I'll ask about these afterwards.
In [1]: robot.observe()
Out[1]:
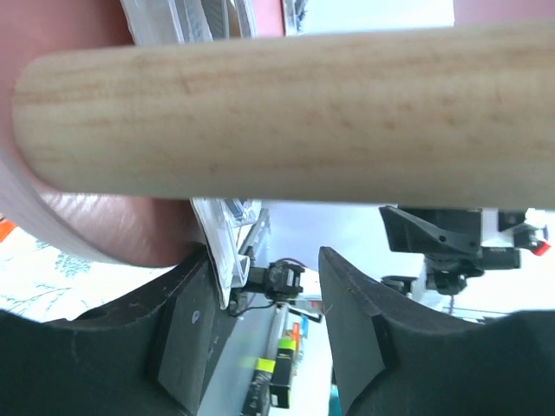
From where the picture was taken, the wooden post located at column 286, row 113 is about 5.0cm away.
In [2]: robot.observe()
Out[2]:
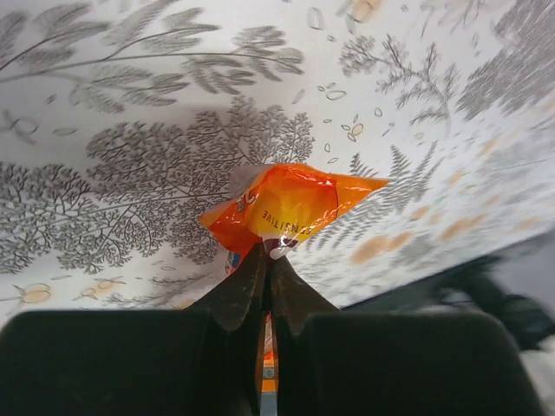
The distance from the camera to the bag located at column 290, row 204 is 11.4cm.
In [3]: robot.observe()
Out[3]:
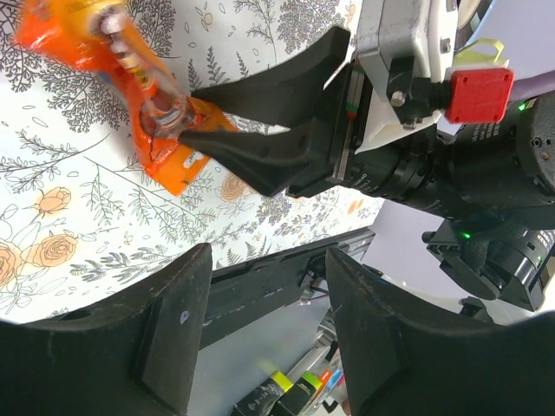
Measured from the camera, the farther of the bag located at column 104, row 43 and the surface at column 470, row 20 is the surface at column 470, row 20.
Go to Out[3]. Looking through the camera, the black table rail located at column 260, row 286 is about 53.9cm away.
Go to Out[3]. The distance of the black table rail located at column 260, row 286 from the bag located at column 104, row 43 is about 43.9cm.
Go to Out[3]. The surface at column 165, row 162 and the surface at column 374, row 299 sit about 18.1cm from each other.
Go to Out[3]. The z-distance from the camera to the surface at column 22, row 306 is 23.5cm.
